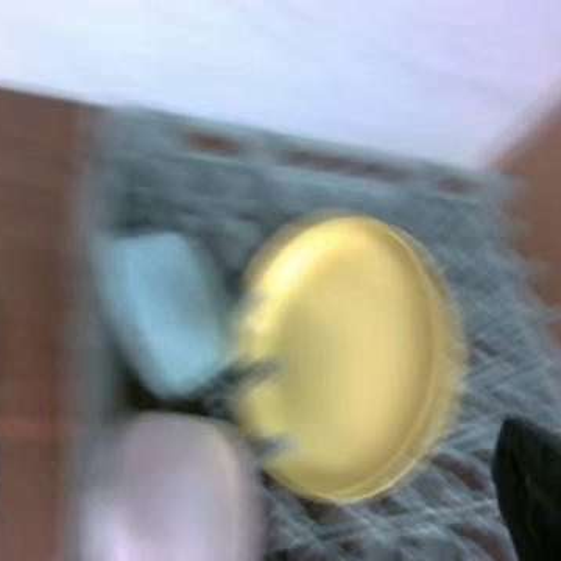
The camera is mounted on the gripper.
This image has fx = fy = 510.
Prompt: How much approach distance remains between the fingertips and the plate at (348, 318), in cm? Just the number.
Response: 24.9

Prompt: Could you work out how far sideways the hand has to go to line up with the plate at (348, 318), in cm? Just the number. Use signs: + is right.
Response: +8.1

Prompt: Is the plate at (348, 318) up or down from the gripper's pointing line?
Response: down

